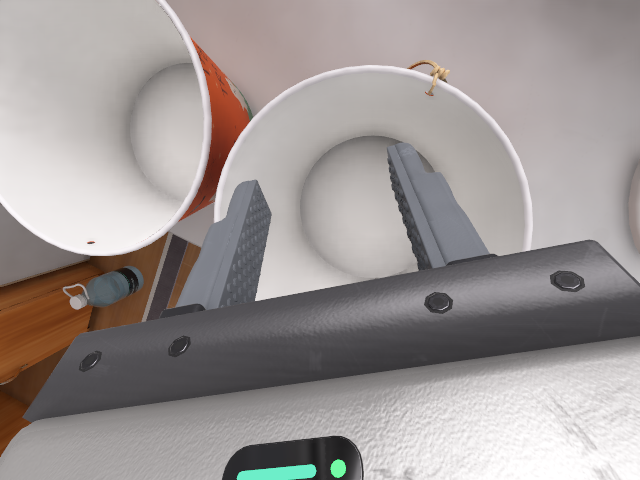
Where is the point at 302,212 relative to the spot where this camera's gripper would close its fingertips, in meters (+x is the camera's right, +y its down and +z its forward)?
(-0.019, -0.001, 0.177)

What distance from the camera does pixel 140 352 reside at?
6.8 cm

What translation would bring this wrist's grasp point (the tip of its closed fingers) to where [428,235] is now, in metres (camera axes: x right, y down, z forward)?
(0.027, 0.025, -0.059)

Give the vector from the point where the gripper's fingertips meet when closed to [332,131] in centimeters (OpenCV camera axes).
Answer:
(0.8, -6.1, 11.7)

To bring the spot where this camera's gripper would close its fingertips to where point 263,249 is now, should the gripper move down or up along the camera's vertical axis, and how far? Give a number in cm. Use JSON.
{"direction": "down", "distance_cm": 3.0}

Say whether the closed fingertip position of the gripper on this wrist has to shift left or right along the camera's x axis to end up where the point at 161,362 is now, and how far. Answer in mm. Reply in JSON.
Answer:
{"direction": "left", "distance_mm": 33}

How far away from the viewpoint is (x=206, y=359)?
63 millimetres

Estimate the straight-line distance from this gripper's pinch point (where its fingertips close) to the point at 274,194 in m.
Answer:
0.125

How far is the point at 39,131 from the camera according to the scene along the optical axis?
0.266 metres

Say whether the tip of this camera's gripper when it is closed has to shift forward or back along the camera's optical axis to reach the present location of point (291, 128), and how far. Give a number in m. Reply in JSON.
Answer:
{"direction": "forward", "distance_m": 0.073}

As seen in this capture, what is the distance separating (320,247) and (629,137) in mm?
272

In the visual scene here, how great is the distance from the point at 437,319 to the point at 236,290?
0.067 meters

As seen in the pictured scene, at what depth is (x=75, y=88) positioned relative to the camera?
28.2 centimetres

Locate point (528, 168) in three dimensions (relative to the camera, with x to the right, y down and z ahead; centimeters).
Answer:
(18.0, -6.2, 29.0)

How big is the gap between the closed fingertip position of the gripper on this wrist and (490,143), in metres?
0.097

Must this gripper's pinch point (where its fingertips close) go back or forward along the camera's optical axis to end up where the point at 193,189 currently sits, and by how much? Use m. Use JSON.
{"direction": "forward", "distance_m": 0.053}

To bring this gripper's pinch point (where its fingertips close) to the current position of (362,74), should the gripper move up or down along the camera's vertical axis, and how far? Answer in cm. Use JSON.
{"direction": "up", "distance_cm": 6.1}

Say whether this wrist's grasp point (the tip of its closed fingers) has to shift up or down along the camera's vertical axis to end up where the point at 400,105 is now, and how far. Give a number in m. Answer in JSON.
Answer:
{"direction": "up", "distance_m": 0.060}

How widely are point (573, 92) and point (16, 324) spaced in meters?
1.420

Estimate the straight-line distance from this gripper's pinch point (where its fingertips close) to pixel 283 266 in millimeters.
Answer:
135
